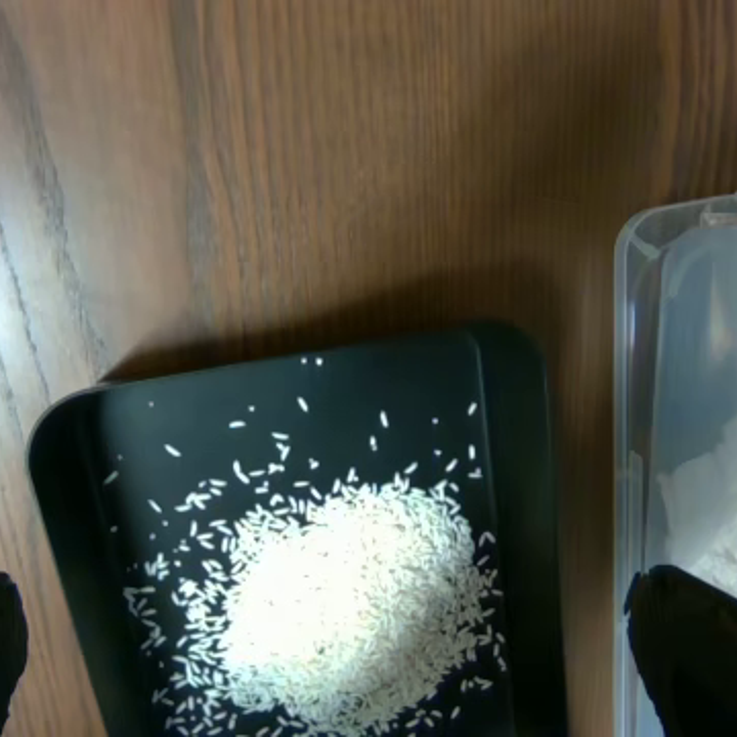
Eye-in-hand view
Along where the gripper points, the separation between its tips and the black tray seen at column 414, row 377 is 18 cm.
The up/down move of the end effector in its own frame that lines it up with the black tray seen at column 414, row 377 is 5 cm down.
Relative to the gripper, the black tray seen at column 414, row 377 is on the right.
